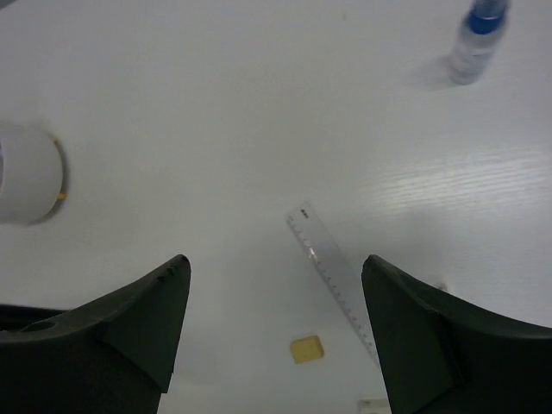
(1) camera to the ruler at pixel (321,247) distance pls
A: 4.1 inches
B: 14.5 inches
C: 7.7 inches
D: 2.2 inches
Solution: B: 14.5 inches
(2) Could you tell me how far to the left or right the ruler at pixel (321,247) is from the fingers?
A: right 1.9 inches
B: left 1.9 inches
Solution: A: right 1.9 inches
